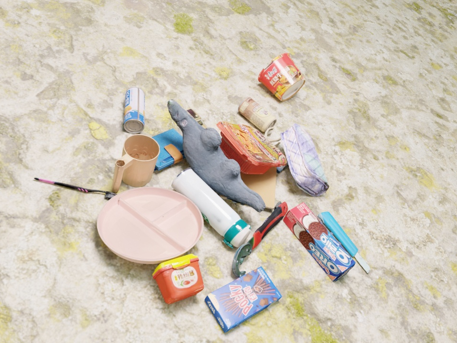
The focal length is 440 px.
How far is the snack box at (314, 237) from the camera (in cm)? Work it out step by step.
Edge pixels: (291, 208), (346, 273)
Actual size ≈ 21.5 cm
Apparent size = √((346 − 291)² + (273 − 208)²) = 85 px
Depth = focal length × actual size ÷ apparent size = 440 × 21.5 ÷ 85 = 111.3 cm
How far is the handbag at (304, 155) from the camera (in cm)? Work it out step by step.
Edge pixels: (293, 125), (318, 196)
Actual size ≈ 21.7 cm
Apparent size = √((318 − 293)² + (196 − 125)²) = 75 px
Depth = focal length × actual size ÷ apparent size = 440 × 21.7 ÷ 75 = 127.3 cm
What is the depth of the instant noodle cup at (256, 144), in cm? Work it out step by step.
Edge pixels: (219, 121), (268, 170)
Actual size ≈ 18.4 cm
Apparent size = √((268 − 219)² + (170 − 121)²) = 69 px
Depth = focal length × actual size ÷ apparent size = 440 × 18.4 ÷ 69 = 117.3 cm
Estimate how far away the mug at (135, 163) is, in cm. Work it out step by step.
Edge pixels: (133, 134), (116, 192)
Actual size ≈ 14.3 cm
Apparent size = √((133 − 116)² + (192 − 134)²) = 60 px
Depth = focal length × actual size ÷ apparent size = 440 × 14.3 ÷ 60 = 104.9 cm
